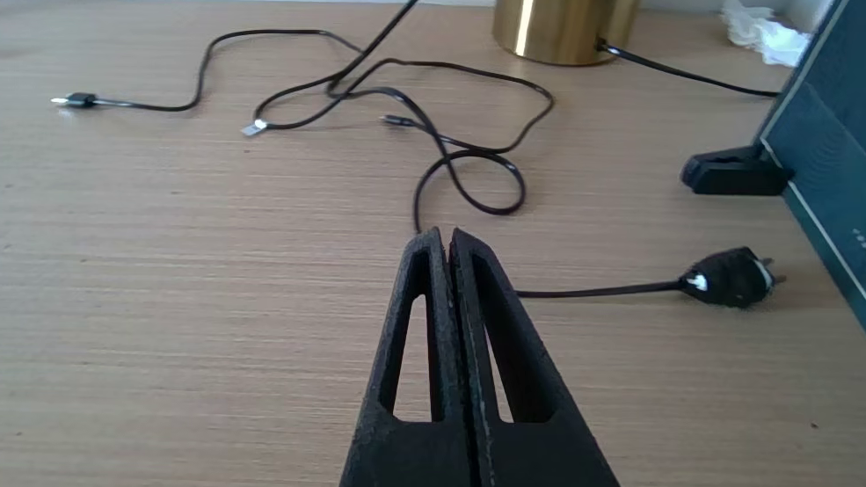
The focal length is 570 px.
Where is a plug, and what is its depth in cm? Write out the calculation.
Pixel: (731, 279)
Edge pixels: (717, 253), (745, 307)
Size in the image = √((745 − 717)² + (307 − 253)²) = 61 px
Real size ≈ 3.2 cm
Distance = focal length × real size ÷ size in the image = 570 × 3.2 ÷ 61 = 29.9 cm
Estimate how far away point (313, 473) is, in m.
0.244
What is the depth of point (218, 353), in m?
0.285
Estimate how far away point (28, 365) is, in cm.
28.0
